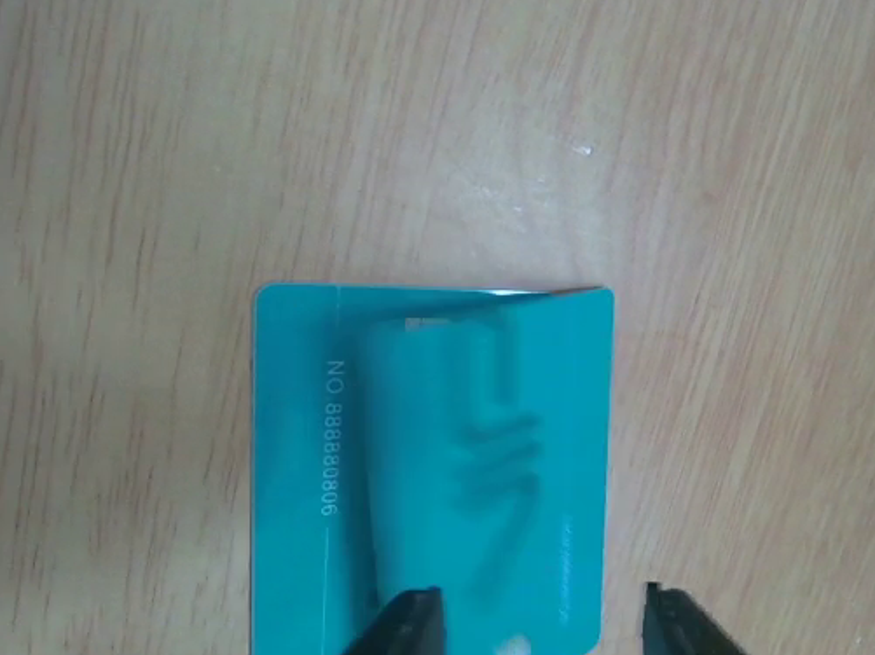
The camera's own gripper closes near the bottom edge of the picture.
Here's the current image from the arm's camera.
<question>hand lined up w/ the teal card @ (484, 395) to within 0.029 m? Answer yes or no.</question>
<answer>yes</answer>
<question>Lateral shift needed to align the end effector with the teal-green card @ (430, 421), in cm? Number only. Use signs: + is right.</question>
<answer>-2.0</answer>
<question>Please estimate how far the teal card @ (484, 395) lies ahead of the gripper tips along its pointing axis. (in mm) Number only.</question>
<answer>40</answer>
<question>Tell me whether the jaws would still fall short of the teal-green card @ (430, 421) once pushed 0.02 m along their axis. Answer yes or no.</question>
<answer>yes</answer>
